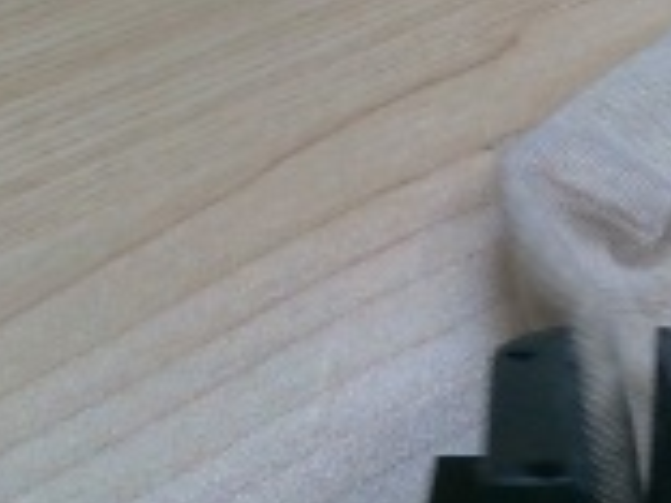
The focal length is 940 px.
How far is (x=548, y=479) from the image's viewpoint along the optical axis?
2.79 inches

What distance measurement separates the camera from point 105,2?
0.17 metres

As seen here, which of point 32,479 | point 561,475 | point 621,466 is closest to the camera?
point 561,475

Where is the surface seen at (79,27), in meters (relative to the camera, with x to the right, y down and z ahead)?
(-0.039, -0.035, 0.163)

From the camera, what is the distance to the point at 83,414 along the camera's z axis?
12.2 cm

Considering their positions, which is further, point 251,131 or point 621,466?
point 251,131

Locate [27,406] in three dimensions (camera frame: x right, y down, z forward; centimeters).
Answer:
(-3.7, 2.0, 12.4)

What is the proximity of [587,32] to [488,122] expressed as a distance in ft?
0.09

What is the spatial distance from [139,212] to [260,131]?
2.2 centimetres

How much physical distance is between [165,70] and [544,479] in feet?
0.34

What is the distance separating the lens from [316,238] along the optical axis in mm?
135

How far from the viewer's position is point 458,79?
0.15 meters

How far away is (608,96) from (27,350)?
0.287 ft

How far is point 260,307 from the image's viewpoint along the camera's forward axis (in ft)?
0.42

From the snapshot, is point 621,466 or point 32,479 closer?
point 621,466

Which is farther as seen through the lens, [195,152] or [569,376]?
[195,152]

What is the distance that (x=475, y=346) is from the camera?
0.12 metres

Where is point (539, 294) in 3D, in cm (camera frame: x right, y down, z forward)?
(2.4, 0.5, 10.9)

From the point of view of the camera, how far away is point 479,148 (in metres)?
0.14

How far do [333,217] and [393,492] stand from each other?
0.140 feet

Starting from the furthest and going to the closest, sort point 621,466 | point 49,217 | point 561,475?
point 49,217 > point 621,466 > point 561,475

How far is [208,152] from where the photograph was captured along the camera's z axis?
0.15 metres

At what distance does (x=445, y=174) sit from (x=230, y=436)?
5.0 centimetres
